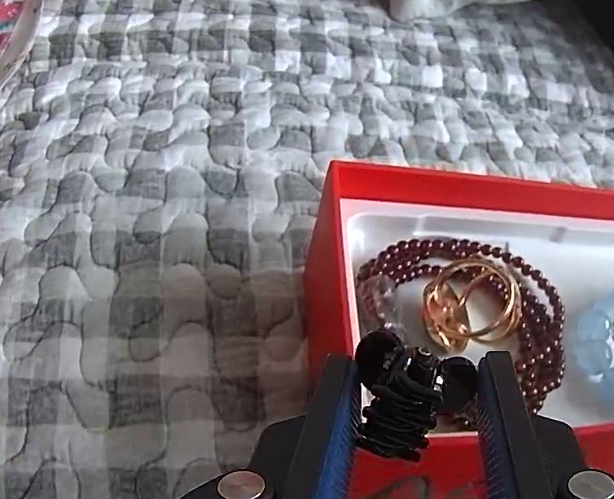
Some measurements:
<question>Report the point-to-point distance between the point at [243, 383] and the point at [166, 285]. (Unit: millimeters)</question>
<answer>46 millimeters</answer>
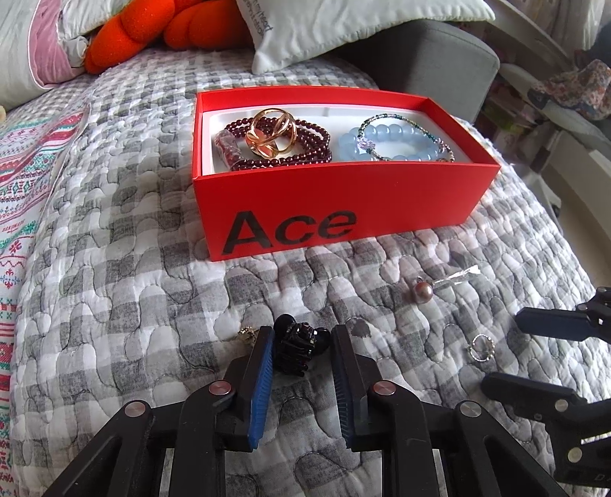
<question>Report the point-to-point distance between the point at [167, 358] and the point at [203, 114]. (Unit: millimeters)</question>
<answer>143 millimeters</answer>
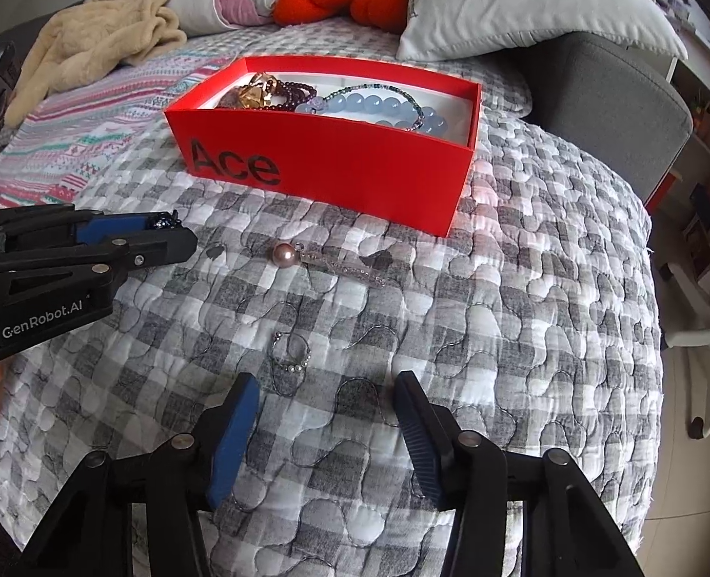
<question>Report the point-to-point distance between the point at [293, 457] and the point at [233, 206]. (Unit: millimeters)</question>
<answer>144 millimeters</answer>
